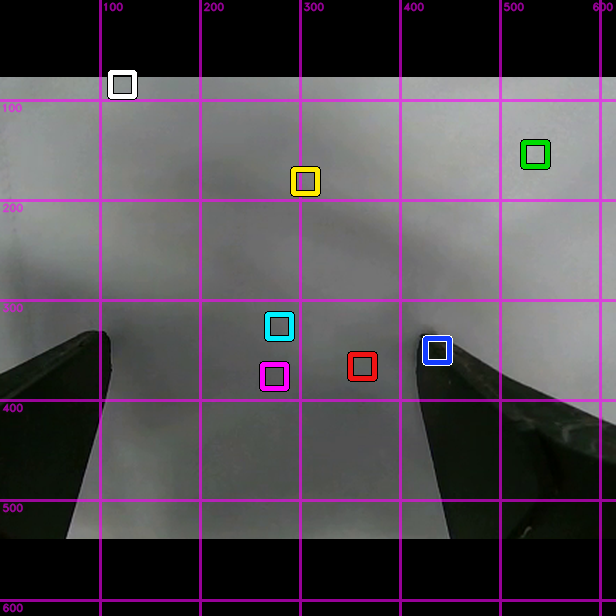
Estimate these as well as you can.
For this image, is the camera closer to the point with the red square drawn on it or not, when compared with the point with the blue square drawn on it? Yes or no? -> no
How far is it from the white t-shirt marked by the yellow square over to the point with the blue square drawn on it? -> approximately 0.053 m
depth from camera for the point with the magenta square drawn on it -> approximately 0.157 m
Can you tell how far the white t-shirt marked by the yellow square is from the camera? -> approximately 0.139 m
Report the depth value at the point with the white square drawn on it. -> approximately 0.130 m
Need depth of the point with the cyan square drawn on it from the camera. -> approximately 0.152 m
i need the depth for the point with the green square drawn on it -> approximately 0.137 m
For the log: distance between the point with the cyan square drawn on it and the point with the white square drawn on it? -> approximately 0.074 m
